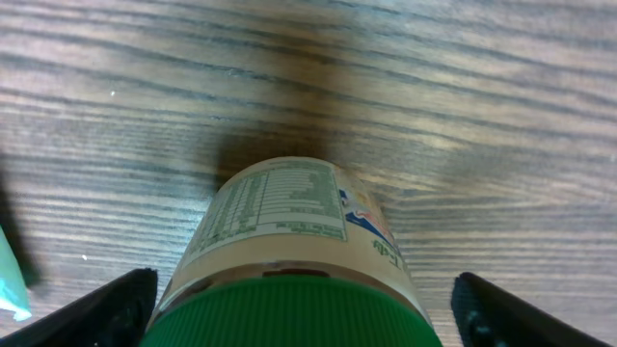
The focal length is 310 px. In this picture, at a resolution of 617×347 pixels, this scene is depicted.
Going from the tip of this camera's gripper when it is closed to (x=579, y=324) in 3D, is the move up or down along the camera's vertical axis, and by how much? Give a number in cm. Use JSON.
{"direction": "down", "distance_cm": 3.8}

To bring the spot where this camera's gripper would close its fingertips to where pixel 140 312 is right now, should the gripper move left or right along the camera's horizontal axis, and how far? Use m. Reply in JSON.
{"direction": "left", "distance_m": 0.046}

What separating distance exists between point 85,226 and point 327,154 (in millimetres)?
99

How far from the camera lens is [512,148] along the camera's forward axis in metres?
0.11

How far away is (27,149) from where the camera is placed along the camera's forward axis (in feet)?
0.36

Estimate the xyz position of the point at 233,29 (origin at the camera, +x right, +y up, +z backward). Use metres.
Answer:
(-0.022, 0.043, -0.094)

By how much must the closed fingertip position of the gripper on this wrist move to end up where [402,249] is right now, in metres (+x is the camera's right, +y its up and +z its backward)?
(0.040, 0.003, -0.034)

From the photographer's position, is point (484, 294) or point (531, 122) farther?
point (531, 122)

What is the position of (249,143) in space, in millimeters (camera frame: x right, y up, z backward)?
(-20, 10, -109)

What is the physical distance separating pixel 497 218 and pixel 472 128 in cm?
4.1

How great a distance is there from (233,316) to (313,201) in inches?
1.42

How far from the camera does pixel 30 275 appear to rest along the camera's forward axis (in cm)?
13.1

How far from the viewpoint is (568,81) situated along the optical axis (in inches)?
4.04

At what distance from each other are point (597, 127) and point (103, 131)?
0.17 meters

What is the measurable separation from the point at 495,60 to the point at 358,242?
0.250 feet

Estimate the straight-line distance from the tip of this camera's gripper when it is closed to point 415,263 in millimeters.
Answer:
60

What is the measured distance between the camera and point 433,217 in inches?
4.84

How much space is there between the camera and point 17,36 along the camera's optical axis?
9.4 centimetres

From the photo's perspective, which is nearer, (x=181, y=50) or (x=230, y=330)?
(x=230, y=330)

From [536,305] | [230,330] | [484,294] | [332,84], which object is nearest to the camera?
[230,330]

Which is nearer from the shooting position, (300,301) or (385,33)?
(300,301)

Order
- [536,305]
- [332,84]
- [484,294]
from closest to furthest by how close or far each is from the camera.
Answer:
[484,294] → [332,84] → [536,305]

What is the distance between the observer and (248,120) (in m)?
0.11

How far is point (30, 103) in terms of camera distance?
0.10 m

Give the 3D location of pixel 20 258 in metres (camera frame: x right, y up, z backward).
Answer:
(-0.117, -0.036, -0.127)

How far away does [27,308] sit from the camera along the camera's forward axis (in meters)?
0.12
